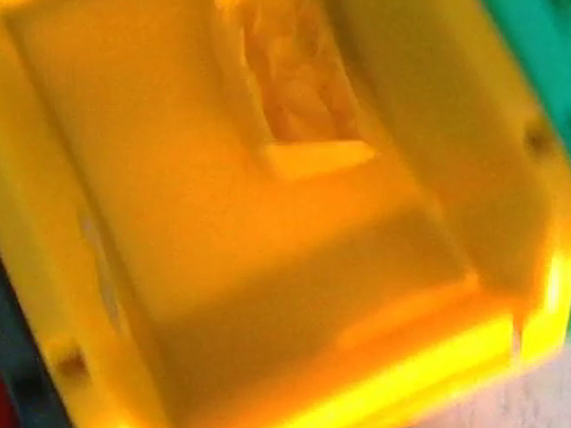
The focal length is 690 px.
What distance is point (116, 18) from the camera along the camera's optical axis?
229 millimetres

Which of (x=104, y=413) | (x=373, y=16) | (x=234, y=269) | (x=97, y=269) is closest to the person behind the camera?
(x=104, y=413)

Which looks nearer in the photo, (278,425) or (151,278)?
(278,425)

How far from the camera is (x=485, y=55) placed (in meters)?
0.16

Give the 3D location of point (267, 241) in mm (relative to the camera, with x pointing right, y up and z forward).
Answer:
(-6, -9, 223)

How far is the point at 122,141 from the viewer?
0.22 meters

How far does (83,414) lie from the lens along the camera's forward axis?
0.14m

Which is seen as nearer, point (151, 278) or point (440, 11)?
point (440, 11)

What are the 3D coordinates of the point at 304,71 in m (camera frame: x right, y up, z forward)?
(0.006, 0.048, 0.229)

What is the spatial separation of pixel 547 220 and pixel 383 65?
76 mm

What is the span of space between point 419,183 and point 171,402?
0.344ft

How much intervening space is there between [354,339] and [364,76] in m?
0.09

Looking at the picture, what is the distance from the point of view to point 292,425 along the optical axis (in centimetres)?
17.7

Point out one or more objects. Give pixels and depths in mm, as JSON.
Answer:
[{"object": "yellow bin", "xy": [151, 220], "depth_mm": 221}]

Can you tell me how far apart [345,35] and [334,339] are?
99 mm

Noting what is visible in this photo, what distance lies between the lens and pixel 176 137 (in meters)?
0.23

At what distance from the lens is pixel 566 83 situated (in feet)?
0.51

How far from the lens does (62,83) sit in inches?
8.82
